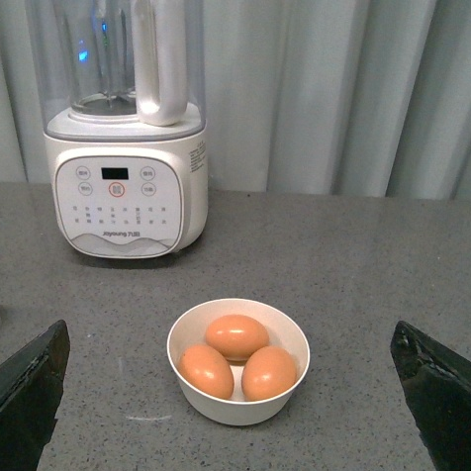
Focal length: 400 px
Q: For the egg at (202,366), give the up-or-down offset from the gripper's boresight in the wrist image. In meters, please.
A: 0.174 down
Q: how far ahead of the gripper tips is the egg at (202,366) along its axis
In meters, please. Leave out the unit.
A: 0.147
